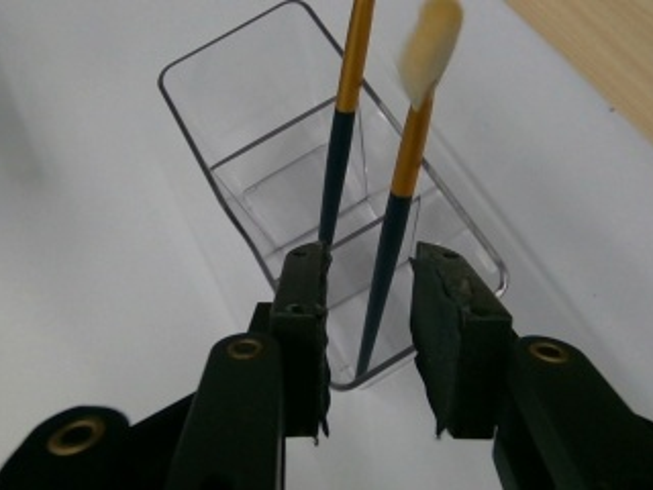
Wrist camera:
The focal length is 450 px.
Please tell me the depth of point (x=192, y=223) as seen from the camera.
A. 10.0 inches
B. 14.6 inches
A.
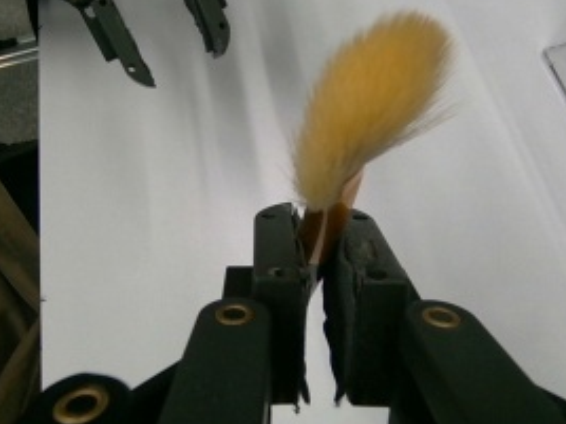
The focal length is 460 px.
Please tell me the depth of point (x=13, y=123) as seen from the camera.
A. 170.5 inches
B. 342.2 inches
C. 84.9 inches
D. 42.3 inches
D.
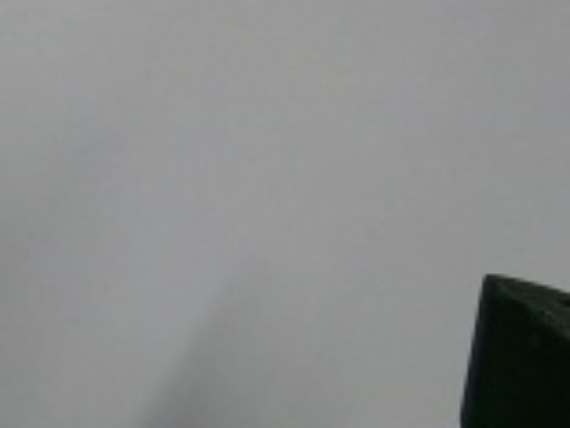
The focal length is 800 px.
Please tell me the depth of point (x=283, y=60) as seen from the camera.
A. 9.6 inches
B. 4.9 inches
A.
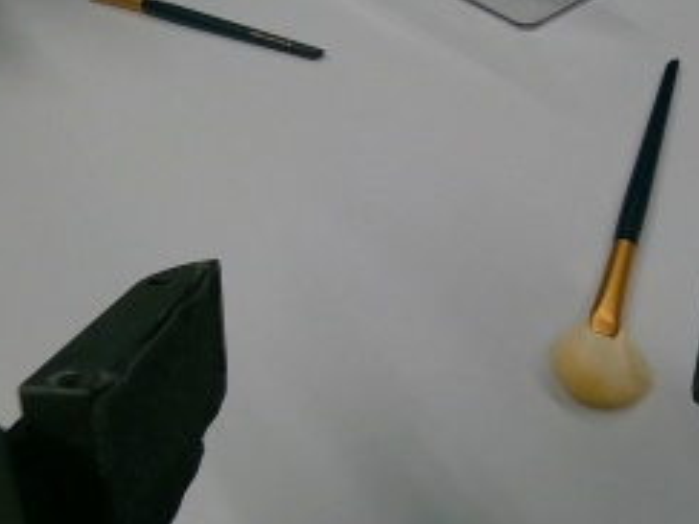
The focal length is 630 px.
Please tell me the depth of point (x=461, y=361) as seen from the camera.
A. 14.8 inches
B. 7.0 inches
B.
